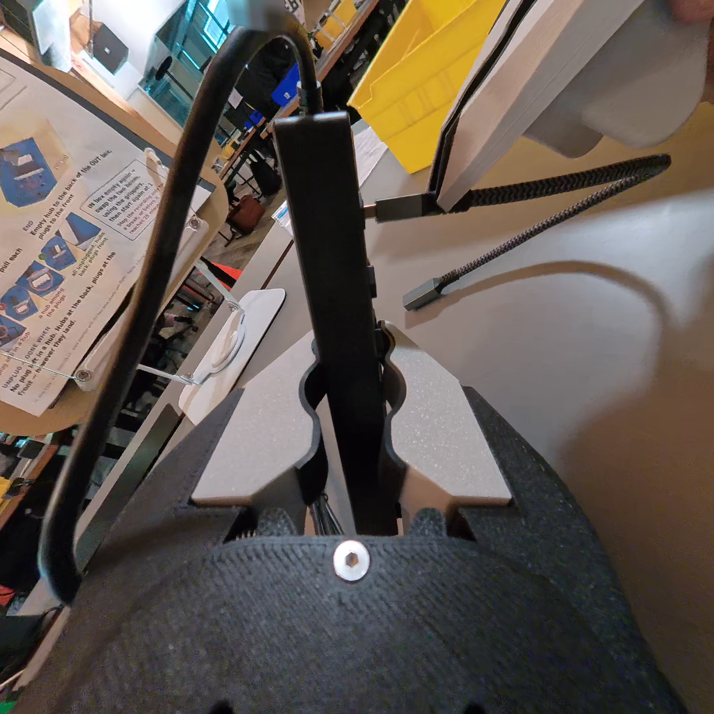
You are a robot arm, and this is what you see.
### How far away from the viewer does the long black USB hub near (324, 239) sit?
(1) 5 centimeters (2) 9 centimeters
2

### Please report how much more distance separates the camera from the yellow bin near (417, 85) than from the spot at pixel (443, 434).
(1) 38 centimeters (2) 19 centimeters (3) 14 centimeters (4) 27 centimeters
2

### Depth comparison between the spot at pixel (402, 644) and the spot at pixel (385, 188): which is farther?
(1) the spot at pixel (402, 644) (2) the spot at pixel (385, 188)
2

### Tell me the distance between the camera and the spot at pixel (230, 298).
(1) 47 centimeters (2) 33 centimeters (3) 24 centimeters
1

